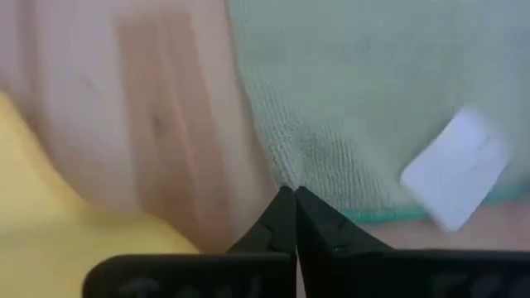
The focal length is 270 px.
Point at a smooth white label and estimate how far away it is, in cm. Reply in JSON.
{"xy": [456, 168], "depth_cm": 12.8}
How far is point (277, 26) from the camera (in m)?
0.14
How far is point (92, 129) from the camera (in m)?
0.12
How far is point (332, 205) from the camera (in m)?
0.12
